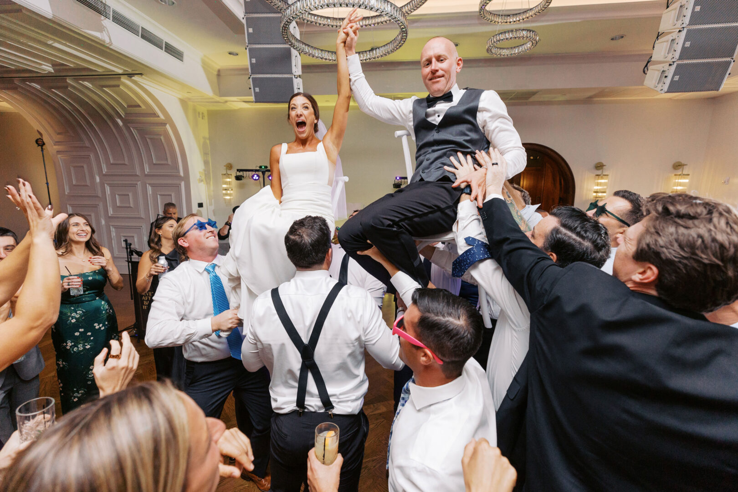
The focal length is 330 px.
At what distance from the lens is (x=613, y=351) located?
0.77 m

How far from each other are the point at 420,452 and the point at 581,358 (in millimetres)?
519

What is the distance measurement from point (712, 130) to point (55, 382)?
12.0 metres

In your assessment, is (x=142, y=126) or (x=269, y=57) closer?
(x=269, y=57)

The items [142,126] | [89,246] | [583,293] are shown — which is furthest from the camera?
[142,126]

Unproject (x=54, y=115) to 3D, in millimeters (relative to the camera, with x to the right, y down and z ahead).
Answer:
(-6367, -2642, 6660)

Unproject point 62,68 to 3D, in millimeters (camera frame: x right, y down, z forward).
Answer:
(-4695, -2715, 5035)

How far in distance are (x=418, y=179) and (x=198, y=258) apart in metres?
1.52

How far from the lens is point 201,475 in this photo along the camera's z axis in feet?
2.05

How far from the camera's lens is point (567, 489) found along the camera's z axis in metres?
0.84

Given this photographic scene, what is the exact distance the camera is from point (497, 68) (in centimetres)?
645

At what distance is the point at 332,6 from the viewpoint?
9.03 ft

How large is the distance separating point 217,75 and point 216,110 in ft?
3.99

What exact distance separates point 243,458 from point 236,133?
27.9 feet

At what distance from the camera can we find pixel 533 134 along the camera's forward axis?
25.3 ft

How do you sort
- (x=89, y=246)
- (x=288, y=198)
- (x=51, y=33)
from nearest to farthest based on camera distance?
(x=288, y=198), (x=89, y=246), (x=51, y=33)

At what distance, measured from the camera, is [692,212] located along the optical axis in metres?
0.79

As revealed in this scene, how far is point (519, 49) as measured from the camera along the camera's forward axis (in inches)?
178

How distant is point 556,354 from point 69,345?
3.30 m

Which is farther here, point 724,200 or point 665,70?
point 665,70

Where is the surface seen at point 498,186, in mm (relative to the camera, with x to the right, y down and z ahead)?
(519, -240, 1316)

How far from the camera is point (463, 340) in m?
1.08
